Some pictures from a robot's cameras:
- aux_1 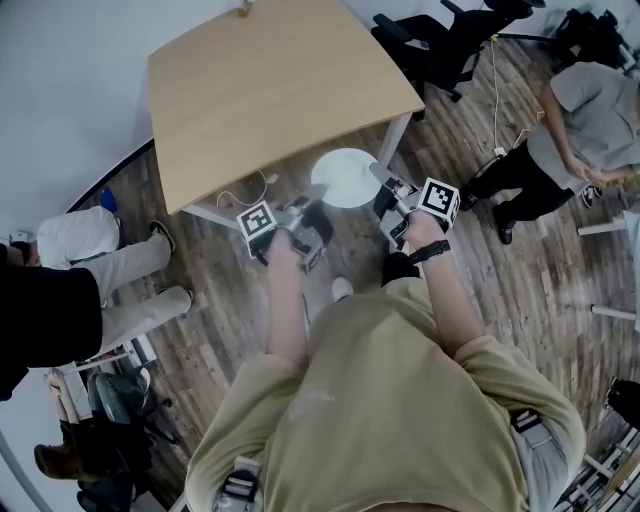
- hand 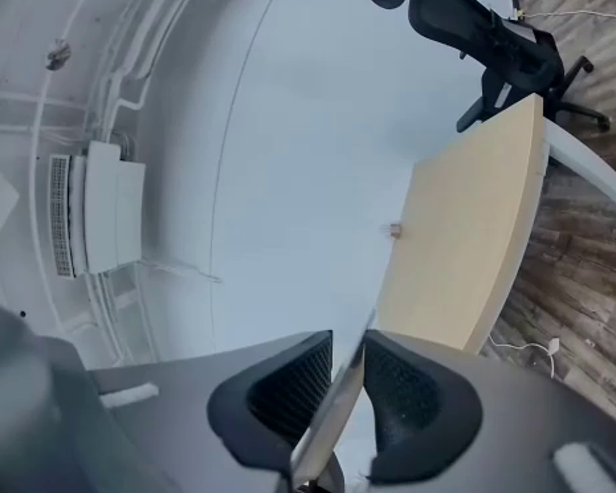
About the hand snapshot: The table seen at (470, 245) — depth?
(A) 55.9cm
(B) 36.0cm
B
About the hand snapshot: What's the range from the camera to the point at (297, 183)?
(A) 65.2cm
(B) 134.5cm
B
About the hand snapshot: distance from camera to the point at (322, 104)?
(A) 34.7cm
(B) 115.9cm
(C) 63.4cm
B
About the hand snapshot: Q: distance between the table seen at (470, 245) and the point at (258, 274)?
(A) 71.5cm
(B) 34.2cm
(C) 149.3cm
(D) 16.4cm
C
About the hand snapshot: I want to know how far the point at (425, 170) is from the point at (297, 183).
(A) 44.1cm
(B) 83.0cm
B
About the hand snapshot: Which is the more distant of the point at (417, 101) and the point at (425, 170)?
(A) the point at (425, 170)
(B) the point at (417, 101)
B
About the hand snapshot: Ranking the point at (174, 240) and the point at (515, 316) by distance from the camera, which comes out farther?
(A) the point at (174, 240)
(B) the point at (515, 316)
A
